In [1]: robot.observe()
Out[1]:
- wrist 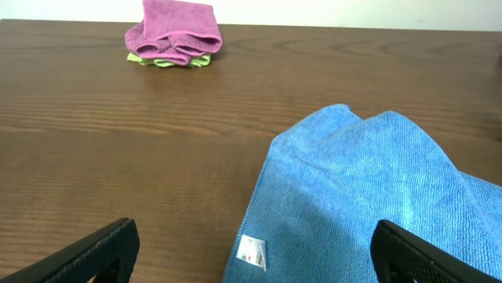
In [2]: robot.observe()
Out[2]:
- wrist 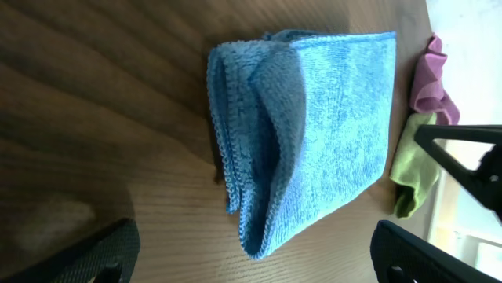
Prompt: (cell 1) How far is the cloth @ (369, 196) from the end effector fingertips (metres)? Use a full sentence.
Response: The gap between the jaw tips and the cloth @ (369, 196) is about 0.191 m.

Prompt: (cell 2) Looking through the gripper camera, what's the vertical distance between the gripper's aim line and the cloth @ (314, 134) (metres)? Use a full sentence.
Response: The gripper's vertical error to the cloth @ (314, 134), expressed in its own frame, is 0.014 m up.

